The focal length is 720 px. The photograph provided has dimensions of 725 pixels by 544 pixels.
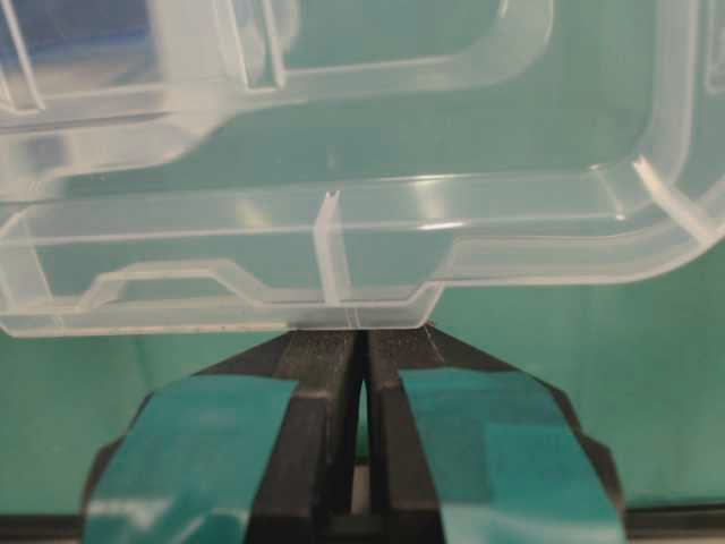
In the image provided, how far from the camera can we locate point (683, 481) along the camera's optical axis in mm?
402

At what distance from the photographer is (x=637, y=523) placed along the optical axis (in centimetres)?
41.2

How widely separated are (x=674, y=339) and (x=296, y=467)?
1.154 ft

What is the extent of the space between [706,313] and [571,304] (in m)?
0.07

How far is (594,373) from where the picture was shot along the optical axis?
386 mm

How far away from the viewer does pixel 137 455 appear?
0.235 ft

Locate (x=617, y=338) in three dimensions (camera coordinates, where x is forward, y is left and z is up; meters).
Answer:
(0.378, -0.141, -0.037)

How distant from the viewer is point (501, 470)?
0.07 meters

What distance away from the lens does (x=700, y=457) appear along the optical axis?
397mm

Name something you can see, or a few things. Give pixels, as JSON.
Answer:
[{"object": "lid", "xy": [341, 217]}]

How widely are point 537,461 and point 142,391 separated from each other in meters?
0.36

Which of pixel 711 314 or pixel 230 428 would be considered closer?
pixel 230 428

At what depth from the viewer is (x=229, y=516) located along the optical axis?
6.4 centimetres

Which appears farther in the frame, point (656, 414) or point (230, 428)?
point (656, 414)

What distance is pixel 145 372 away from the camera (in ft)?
1.32

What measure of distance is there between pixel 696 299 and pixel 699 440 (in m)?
0.08

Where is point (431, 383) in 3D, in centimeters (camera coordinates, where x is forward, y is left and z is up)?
(8.8, -1.0, -1.4)
